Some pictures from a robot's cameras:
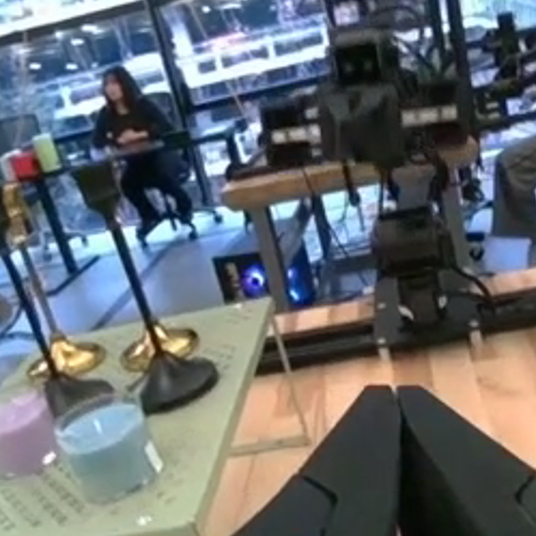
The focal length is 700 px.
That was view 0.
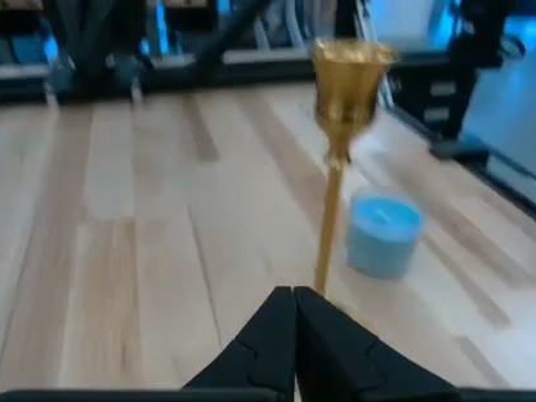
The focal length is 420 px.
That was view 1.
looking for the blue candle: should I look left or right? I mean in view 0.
Left.
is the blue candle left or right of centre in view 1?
Right.
